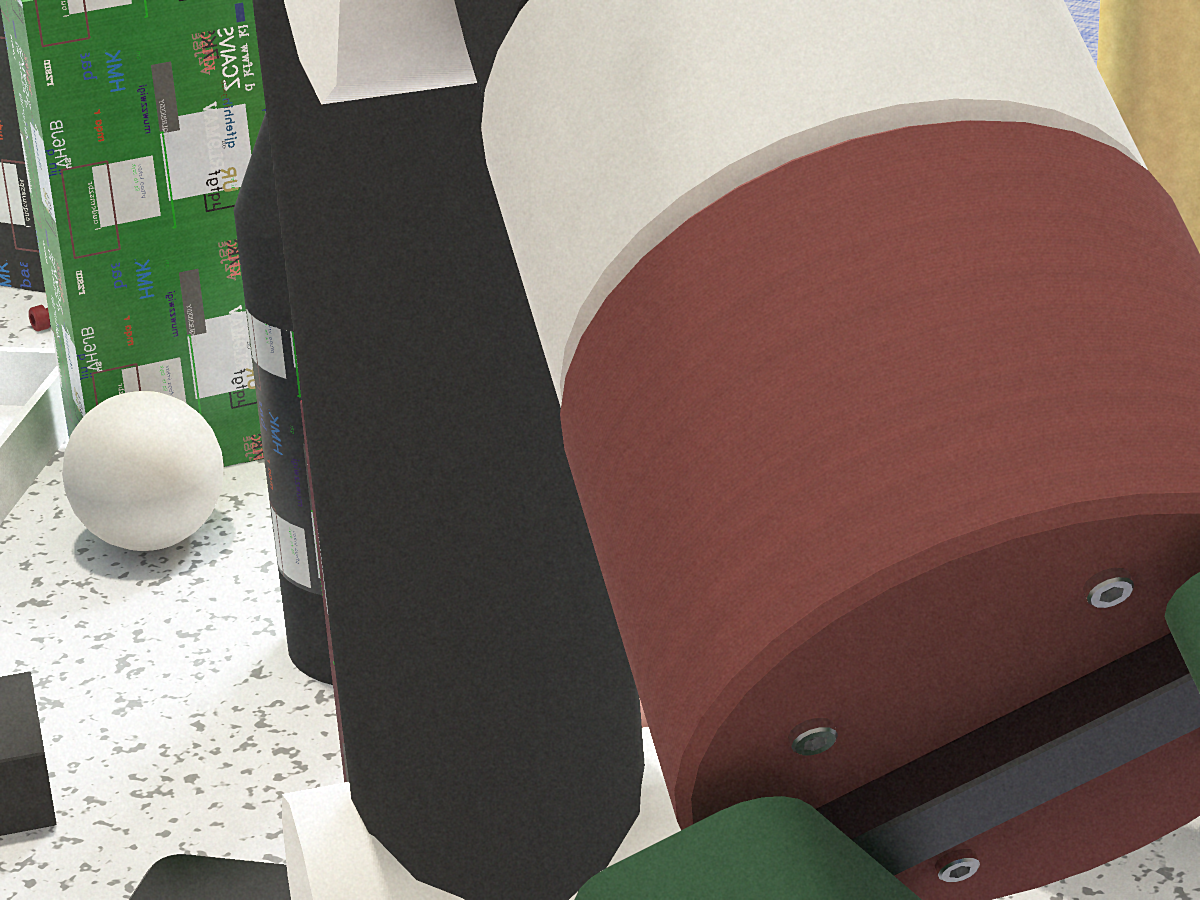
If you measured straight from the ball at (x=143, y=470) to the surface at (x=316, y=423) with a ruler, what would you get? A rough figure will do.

536mm

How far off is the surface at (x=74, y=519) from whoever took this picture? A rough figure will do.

1243mm

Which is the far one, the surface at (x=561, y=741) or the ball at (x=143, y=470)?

The ball at (x=143, y=470)

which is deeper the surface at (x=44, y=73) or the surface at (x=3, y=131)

The surface at (x=3, y=131)

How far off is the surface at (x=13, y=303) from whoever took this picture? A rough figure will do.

1455mm

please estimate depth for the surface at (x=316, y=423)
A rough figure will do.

652mm

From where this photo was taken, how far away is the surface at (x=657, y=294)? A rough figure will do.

312mm

